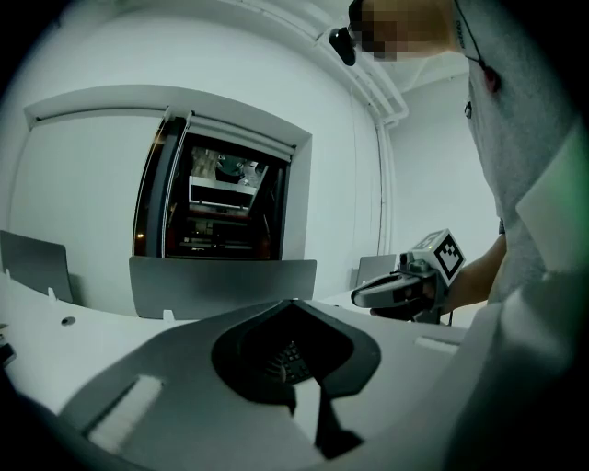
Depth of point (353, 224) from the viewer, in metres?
1.082 m

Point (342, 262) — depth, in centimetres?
100.7 cm

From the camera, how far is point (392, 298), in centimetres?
15.4 cm

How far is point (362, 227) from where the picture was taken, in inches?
46.0 in

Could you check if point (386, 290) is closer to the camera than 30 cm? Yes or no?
Yes

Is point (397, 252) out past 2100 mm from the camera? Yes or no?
No

